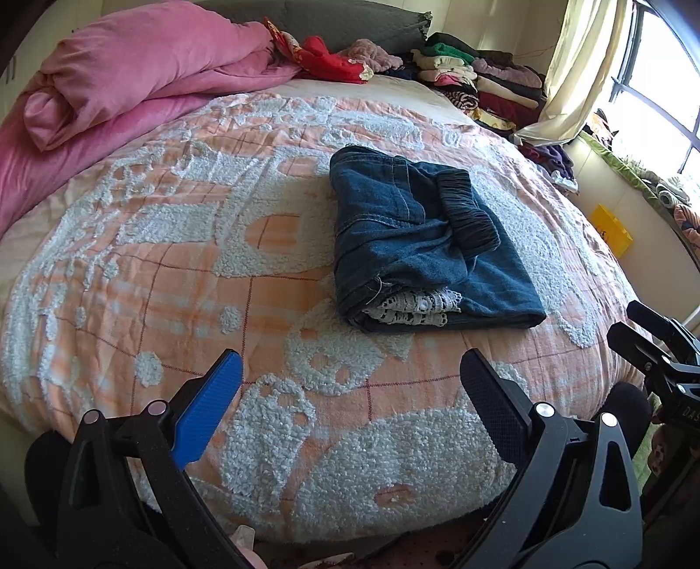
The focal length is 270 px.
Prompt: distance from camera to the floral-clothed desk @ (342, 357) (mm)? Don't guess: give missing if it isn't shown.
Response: missing

